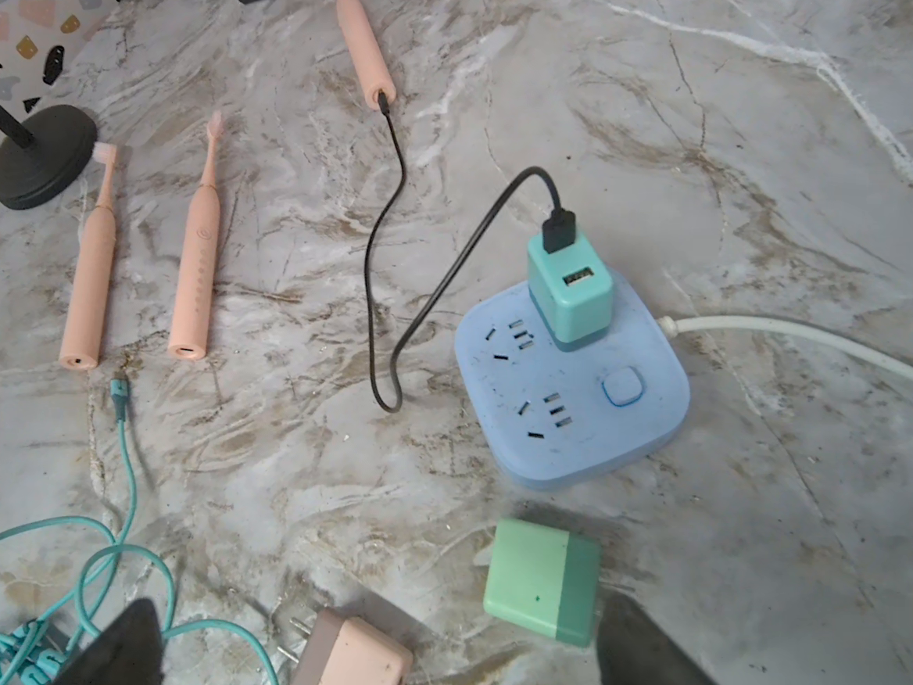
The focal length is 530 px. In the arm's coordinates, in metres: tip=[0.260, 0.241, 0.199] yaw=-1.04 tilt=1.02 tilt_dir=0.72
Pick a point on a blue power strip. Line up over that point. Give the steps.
Blue power strip: pixel (642, 430)
Spot straight below the gripper: (497, 646)
Offset right in the picture ≈ 0.076 m
Offset up in the picture ≈ 0.080 m
Picture right, in the arm's axes = (cos(yaw), sin(yaw)) = (cos(-1.04), sin(-1.04)) = (0.506, -0.862)
Picture up, in the arm's axes = (-sin(yaw), cos(yaw)) = (0.862, 0.506)
Move = offset right × picture right + offset up × picture up = 0.076 × (0.506, -0.862) + 0.080 × (0.862, 0.506) = (0.107, -0.025) m
Target = tip + move = (0.260, 0.241) + (0.107, -0.025) = (0.367, 0.216) m
Length of the move = √(0.107² + (-0.025)²) = 0.110 m
Lined up before the move (within 0.02 m)? 0.110 ≥ 0.02, so no
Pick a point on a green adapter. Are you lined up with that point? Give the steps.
Green adapter: pixel (539, 579)
Spot straight below the gripper: (497, 646)
Offset right in the picture ≈ 0.023 m
Offset up in the picture ≈ 0.023 m
Picture right, in the arm's axes = (cos(yaw), sin(yaw)) = (cos(-1.04), sin(-1.04)) = (0.506, -0.862)
Picture up, in the arm's axes = (-sin(yaw), cos(yaw)) = (0.862, 0.506)
Move = offset right × picture right + offset up × picture up = 0.023 × (0.506, -0.862) + 0.023 × (0.862, 0.506) = (0.031, -0.008) m
Target = tip + move = (0.260, 0.241) + (0.031, -0.008) = (0.291, 0.233) m
Length of the move = √(0.031² + (-0.008)²) = 0.032 m
Lined up (within 0.02 m)? 0.032 ≥ 0.02, so no
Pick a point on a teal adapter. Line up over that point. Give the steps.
Teal adapter: pixel (568, 293)
Spot straight below the gripper: (497, 646)
Offset right in the picture ≈ 0.051 m
Offset up in the picture ≈ 0.122 m
Picture right, in the arm's axes = (cos(yaw), sin(yaw)) = (cos(-1.04), sin(-1.04)) = (0.506, -0.862)
Picture up, in the arm's axes = (-sin(yaw), cos(yaw)) = (0.862, 0.506)
Move = offset right × picture right + offset up × picture up = 0.051 × (0.506, -0.862) + 0.122 × (0.862, 0.506) = (0.131, 0.018) m
Target = tip + move = (0.260, 0.241) + (0.131, 0.018) = (0.391, 0.259) m
Length of the move = √(0.131² + 0.018²) = 0.132 m
Lined up before the move (within 0.02 m)? 0.132 ≥ 0.02, so no
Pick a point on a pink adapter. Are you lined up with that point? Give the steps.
Pink adapter: pixel (349, 681)
Spot straight below the gripper: (497, 646)
Offset right in the picture ≈ -0.064 m
Offset up in the picture ≈ -0.014 m
Picture right, in the arm's axes = (cos(yaw), sin(yaw)) = (cos(-1.04), sin(-1.04)) = (0.506, -0.862)
Picture up, in the arm's axes = (-sin(yaw), cos(yaw)) = (0.862, 0.506)
Move = offset right × picture right + offset up × picture up = -0.064 × (0.506, -0.862) + (-0.014) × (0.862, 0.506) = (-0.044, 0.048) m
Target = tip + move = (0.260, 0.241) + (-0.044, 0.048) = (0.216, 0.289) m
Length of the move = √((-0.044)² + 0.048²) = 0.065 m
Lined up (within 0.02 m)? 0.065 ≥ 0.02, so no
